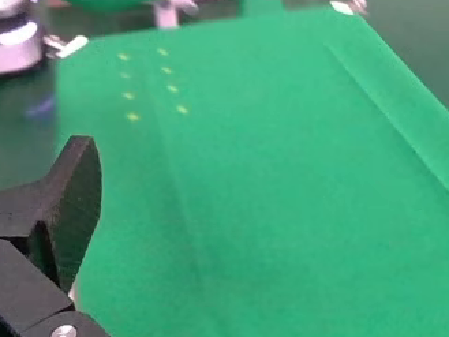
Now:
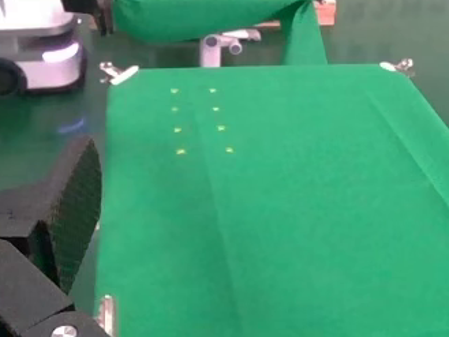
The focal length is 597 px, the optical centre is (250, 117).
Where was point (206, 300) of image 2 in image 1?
[167, 263]
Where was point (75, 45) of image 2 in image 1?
[32, 24]
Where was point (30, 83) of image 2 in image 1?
out of view
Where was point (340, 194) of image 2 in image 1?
[298, 141]
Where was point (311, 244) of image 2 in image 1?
[271, 195]
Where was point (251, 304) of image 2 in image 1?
[213, 262]
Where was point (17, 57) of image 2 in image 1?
out of view
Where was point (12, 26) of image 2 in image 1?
out of view
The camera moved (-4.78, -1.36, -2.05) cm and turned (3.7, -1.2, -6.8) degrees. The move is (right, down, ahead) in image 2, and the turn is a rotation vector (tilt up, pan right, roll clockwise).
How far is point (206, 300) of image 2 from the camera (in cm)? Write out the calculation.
In image 1: (167, 263)
Lens distortion: small
With the camera's turn undone = (167, 263) rotated by (-3.7, 1.2, 6.8) degrees = (159, 294)
Shift in x = 159 - 206 = -47 px
Pixels from centre = 159 - 250 = -91 px
Depth = (focal length * move right - pixels from centre * move ahead) / shift = (597 * (-4.78) - (-91) * (-2.05)) / (-47) = (-2853.66 - 186.55) / (-47) = -3040.21 / (-47) = 64.7 cm
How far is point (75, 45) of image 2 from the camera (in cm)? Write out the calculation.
In image 1: (32, 24)
Lens distortion: small
With the camera's turn undone = (32, 24) rotated by (-3.7, 1.2, 6.8) degrees = (58, 40)
Shift in x = 58 - 75 = -17 px
Pixels from centre = 58 - 250 = -192 px
Depth = (focal length * move right - pixels from centre * move ahead) / shift = (597 * (-4.78) - (-192) * (-2.05)) / (-17) = (-2853.66 - 393.6) / (-17) = -3247.26 / (-17) = 191.0 cm
